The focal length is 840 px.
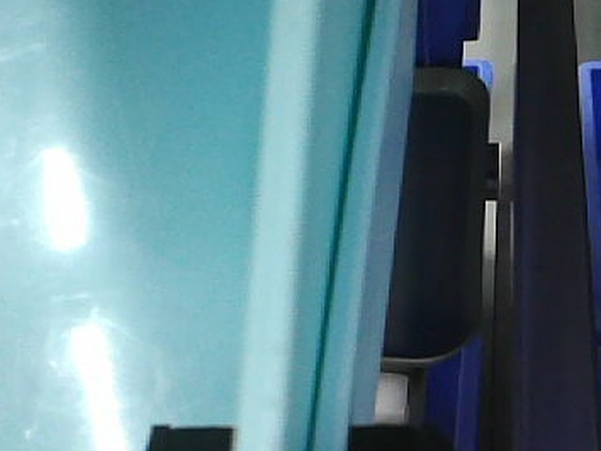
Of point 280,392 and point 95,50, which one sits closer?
point 280,392

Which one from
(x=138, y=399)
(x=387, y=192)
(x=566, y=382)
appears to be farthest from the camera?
(x=566, y=382)

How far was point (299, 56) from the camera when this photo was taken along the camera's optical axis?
3.42 inches

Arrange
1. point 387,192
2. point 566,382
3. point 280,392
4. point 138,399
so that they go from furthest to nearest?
point 566,382 → point 138,399 → point 387,192 → point 280,392

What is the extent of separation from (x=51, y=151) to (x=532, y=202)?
0.301 meters

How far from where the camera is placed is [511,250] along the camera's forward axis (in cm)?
42.0

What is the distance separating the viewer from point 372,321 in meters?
0.114

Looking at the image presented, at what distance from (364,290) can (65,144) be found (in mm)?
107

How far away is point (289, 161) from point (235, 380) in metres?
0.111

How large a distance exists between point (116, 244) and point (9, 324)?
1.22 inches

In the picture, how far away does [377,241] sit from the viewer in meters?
0.116

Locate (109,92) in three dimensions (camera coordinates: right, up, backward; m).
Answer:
(-0.043, 0.030, -0.190)

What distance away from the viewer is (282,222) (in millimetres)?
88

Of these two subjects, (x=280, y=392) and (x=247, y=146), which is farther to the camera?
(x=247, y=146)

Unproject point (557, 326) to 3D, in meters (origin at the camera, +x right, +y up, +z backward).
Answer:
(0.117, -0.046, -0.383)

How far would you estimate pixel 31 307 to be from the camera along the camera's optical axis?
191 millimetres

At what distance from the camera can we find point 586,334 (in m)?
0.377

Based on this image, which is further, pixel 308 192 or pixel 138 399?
pixel 138 399

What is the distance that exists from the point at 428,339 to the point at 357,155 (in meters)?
0.316

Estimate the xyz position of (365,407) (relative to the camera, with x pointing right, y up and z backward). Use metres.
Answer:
(0.008, -0.024, -0.109)

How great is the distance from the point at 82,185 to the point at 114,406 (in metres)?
0.051

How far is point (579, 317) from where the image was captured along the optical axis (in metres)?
0.384

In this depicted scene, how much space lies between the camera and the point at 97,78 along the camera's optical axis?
190mm
